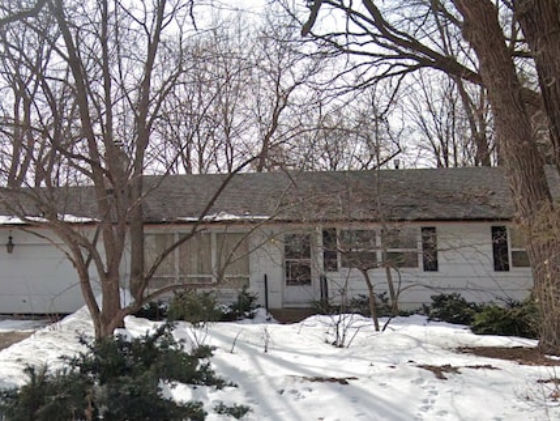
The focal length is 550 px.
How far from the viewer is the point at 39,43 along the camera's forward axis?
6.41 metres

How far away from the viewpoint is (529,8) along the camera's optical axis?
26.7ft

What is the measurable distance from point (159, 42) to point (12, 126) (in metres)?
2.33

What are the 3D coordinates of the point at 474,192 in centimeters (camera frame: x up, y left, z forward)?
(49, -534, 1538)

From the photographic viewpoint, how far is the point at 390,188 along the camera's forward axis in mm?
15539

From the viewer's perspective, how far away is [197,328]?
9.06 metres

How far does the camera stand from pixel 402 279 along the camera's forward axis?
47.6 feet

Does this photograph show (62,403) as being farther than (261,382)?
No

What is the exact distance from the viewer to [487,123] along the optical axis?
777 inches

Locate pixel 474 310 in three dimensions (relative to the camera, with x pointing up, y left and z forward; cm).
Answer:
(-216, -420, 1211)

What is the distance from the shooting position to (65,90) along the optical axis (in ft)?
22.5

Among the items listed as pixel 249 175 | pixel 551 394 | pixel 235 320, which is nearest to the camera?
pixel 551 394

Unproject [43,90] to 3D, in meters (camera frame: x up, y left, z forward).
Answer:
(1.37, 2.72, 6.18)

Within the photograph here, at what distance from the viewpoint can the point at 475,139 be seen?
22.1 m

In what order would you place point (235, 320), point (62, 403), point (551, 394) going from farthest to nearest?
point (235, 320) → point (551, 394) → point (62, 403)

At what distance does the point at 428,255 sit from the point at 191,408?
438 inches

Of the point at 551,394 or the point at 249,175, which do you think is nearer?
the point at 551,394

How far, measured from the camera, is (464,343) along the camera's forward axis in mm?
8961

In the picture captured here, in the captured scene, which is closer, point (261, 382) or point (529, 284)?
point (261, 382)

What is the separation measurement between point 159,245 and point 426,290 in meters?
7.21

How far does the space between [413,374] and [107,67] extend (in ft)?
16.5

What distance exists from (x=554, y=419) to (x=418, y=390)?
1.27 meters

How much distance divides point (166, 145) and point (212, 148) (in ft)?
5.56
